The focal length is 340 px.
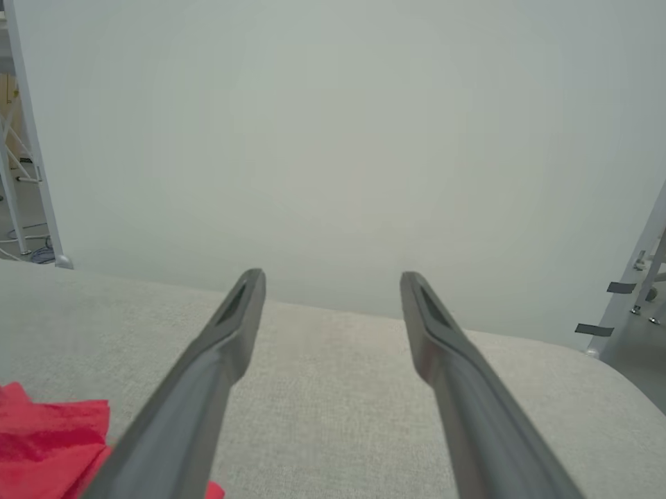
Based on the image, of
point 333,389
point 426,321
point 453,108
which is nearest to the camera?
point 426,321

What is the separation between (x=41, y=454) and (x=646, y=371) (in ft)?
5.470

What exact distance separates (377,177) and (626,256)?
1.486ft

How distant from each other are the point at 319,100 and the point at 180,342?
44.0 cm

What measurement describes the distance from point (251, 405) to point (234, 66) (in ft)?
1.792

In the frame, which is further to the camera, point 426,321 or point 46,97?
point 46,97

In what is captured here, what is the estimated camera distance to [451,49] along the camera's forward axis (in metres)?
0.523

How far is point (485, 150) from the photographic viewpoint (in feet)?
1.865

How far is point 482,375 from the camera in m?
0.073

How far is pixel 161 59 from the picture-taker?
1.952ft

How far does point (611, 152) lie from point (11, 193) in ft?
6.126

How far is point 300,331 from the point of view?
0.417 metres

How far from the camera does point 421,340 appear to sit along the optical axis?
8.7 cm

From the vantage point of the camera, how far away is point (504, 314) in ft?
2.204

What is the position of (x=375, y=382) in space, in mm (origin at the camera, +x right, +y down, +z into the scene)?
(42, 135, 344)

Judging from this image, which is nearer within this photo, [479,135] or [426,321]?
[426,321]

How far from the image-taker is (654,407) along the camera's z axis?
0.382 m

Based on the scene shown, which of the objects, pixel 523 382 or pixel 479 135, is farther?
pixel 479 135

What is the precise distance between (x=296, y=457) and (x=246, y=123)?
1.780 ft

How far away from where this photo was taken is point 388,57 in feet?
1.770

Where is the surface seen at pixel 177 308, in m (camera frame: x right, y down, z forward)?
(-0.202, 0.076, 0.431)

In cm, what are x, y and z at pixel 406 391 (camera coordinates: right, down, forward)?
(7.2, 14.0, 33.9)

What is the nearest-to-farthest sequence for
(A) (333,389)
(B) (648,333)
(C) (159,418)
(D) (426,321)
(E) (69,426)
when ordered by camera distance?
(C) (159,418) → (D) (426,321) → (E) (69,426) → (A) (333,389) → (B) (648,333)
